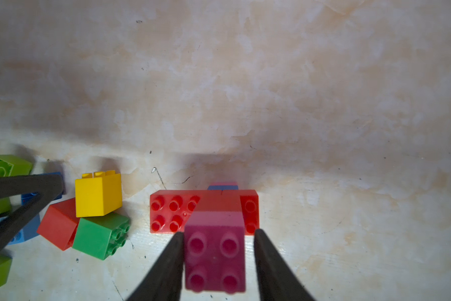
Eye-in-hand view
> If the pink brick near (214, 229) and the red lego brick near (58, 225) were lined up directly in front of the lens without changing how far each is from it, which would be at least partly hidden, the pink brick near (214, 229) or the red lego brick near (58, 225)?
the red lego brick
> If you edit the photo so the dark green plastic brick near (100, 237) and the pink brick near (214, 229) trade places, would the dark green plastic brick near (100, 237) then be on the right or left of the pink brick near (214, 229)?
right
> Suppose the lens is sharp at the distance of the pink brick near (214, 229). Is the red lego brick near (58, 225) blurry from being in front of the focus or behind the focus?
behind the focus
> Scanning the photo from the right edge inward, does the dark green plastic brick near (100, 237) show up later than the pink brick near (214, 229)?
yes
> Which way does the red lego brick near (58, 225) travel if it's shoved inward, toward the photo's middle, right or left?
right
